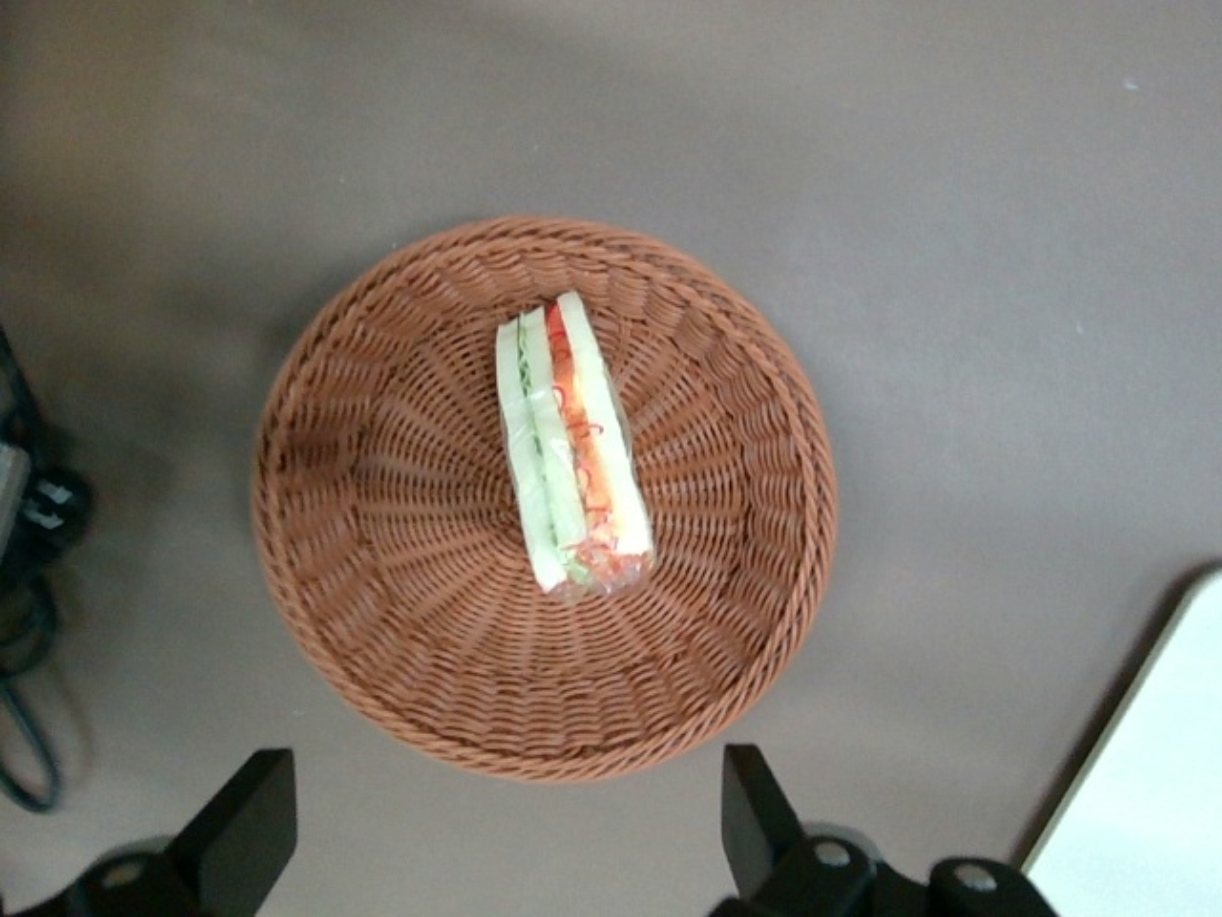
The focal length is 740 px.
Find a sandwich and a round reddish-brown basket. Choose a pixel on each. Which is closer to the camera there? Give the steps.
Sandwich: at (573, 442), depth ≈ 31.5 cm
Round reddish-brown basket: at (382, 572), depth ≈ 42.6 cm
Compare the depths: 31.5 < 42.6
Closer: sandwich
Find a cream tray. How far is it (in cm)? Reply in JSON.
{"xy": [1154, 784], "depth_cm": 45.2}
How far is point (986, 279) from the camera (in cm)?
39.3
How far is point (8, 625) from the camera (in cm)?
44.3
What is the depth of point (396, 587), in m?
0.426
